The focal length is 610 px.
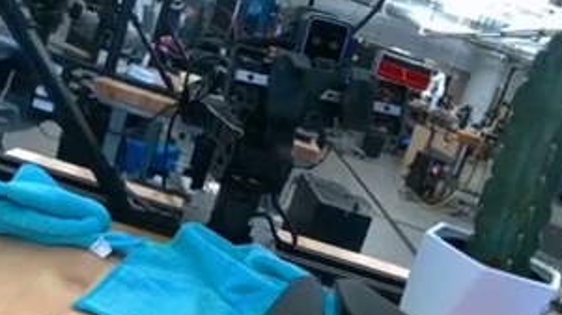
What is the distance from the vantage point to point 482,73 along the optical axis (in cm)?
500.6

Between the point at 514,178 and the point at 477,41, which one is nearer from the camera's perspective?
the point at 514,178

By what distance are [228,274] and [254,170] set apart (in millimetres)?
155

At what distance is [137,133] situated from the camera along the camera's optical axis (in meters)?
1.983

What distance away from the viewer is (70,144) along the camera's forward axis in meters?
0.732

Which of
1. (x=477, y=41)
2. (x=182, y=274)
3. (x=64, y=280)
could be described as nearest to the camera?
(x=64, y=280)

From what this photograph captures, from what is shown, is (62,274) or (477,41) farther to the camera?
(477,41)

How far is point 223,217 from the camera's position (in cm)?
75.1

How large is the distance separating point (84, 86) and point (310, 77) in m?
1.391

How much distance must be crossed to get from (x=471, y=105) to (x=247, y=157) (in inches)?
179.65

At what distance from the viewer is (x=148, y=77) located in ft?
7.096

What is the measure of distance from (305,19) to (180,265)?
29.2 cm

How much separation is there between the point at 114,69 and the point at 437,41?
3.561 meters

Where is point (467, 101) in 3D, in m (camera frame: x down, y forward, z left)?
(-0.443, 5.008, -1.504)

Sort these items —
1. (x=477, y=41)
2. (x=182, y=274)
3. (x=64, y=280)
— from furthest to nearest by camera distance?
1. (x=477, y=41)
2. (x=182, y=274)
3. (x=64, y=280)

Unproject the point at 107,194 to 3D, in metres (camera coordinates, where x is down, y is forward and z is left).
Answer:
(0.047, 0.746, 0.217)

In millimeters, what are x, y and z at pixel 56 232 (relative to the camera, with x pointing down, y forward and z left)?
(77, 607, 230)

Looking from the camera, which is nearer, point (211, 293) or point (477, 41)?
point (211, 293)

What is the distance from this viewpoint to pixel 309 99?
0.586 meters

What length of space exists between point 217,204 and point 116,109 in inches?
48.46

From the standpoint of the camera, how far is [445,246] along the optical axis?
1.909 ft

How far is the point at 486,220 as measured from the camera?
0.607m

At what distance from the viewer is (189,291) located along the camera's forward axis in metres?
0.596
